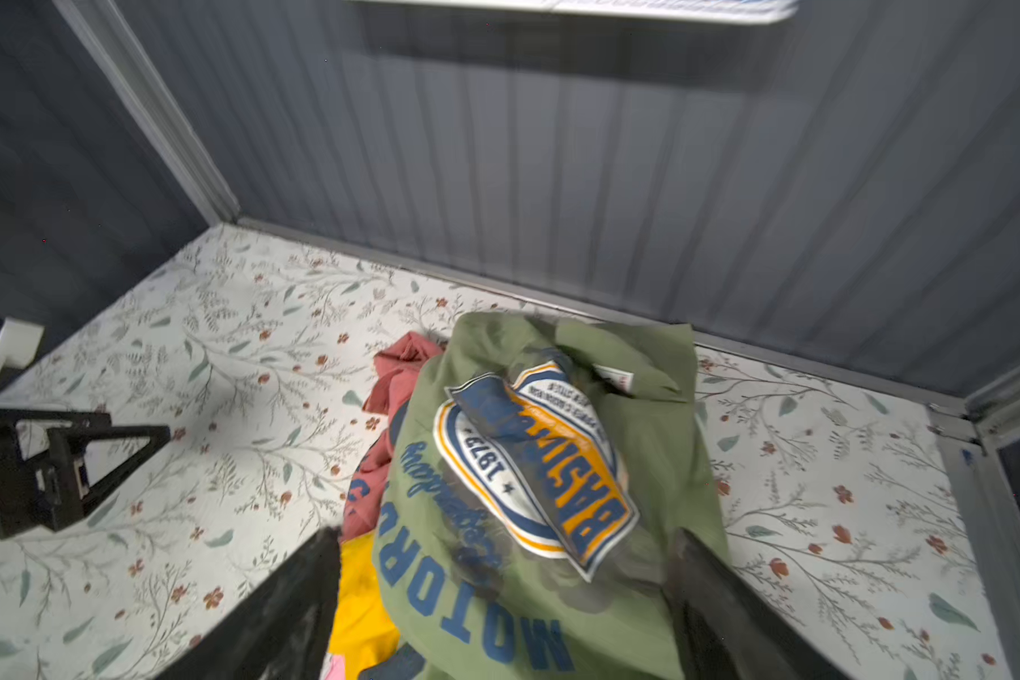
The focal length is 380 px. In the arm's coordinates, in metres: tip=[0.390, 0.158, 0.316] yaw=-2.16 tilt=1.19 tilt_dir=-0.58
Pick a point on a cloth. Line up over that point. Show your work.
Cloth: pixel (521, 570)
Spot straight below the gripper: (507, 625)
Offset right in the image ≈ 0.009 m
Offset up in the image ≈ 0.028 m
Image right, in the arm's axes = (cos(yaw), sin(yaw)) = (cos(-2.16), sin(-2.16)) = (-0.556, -0.831)
Image up, in the arm's axes = (-sin(yaw), cos(yaw)) = (0.831, -0.556)
Move = offset right * image right + offset up * image up = 0.009 * (-0.556, -0.831) + 0.028 * (0.831, -0.556) = (0.018, -0.023) m
New position = tip + move = (0.390, 0.158) + (0.018, -0.023) = (0.408, 0.135) m
Distance to move = sqrt(0.018^2 + (-0.023)^2) = 0.029 m
Already lined up (within 0.02 m)? 0.029 >= 0.02, so no
